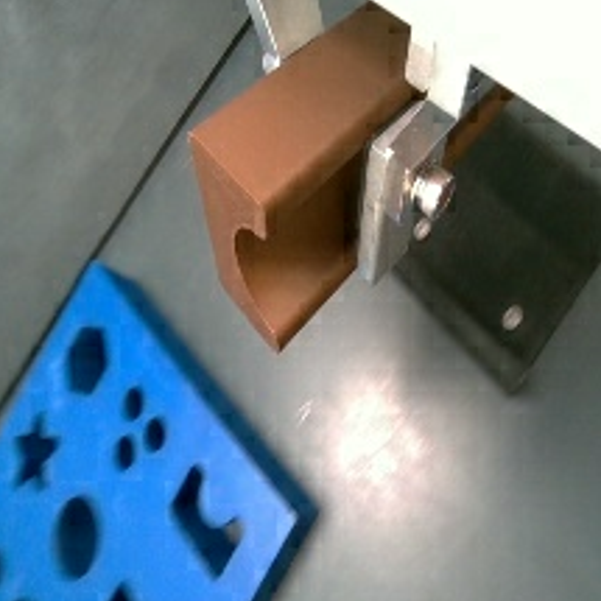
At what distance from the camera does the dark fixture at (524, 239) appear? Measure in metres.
Maybe 0.288 metres.
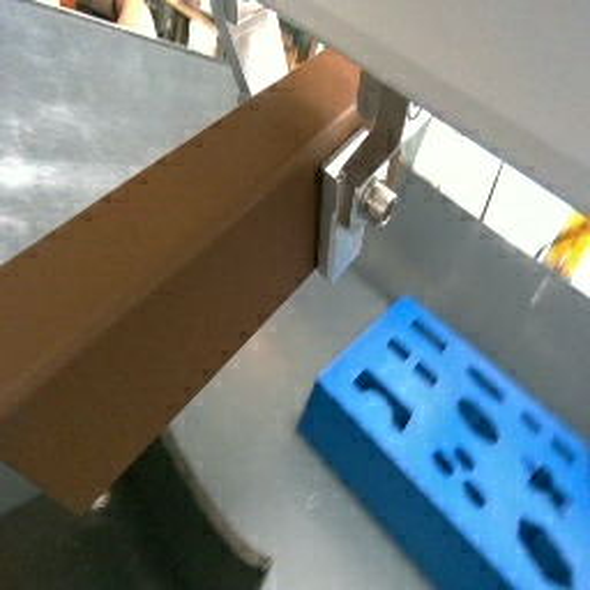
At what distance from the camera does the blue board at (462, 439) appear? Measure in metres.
Maybe 0.315 metres.
